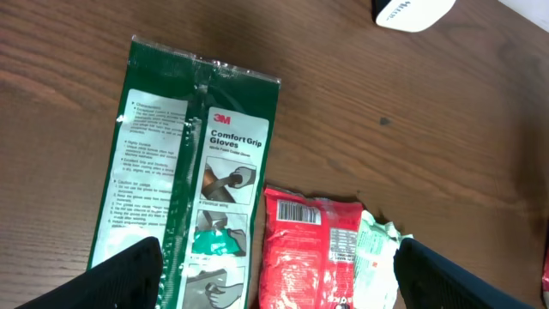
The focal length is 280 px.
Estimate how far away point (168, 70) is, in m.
0.25
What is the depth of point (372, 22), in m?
0.36
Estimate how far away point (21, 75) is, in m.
0.22
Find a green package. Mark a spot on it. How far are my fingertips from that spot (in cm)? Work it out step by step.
Where the fingertips would meet: at (273, 254), depth ~ 9.5 cm
Green package: at (197, 110), depth ~ 25.4 cm
Forward = object depth - fingertip depth = 25.4 - 9.5 = 15.9 cm
Right of the fingertips ~ -7.1 cm
Down from the fingertips ~ -7.5 cm
Total distance = sqrt(forward**2 + right**2 + down**2) = sqrt(15.9**2 + (-7.1)**2 + (-7.5)**2) = 19.0 cm
